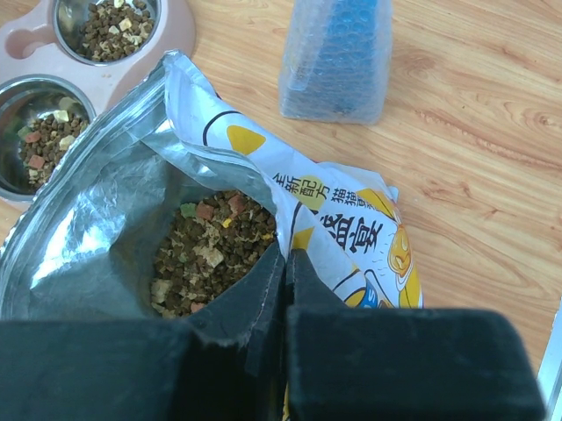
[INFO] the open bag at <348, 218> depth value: 21.6 cm
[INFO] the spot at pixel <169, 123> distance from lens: 17.6 cm
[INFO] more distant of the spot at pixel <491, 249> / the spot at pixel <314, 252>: the spot at pixel <491, 249>
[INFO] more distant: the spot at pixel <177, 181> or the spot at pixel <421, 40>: the spot at pixel <421, 40>
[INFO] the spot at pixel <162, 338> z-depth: 3.5 cm
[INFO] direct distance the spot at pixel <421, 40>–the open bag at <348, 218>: 32.9 cm
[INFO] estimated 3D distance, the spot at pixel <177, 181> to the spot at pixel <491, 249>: 34.4 cm
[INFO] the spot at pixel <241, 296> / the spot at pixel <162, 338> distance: 6.1 cm
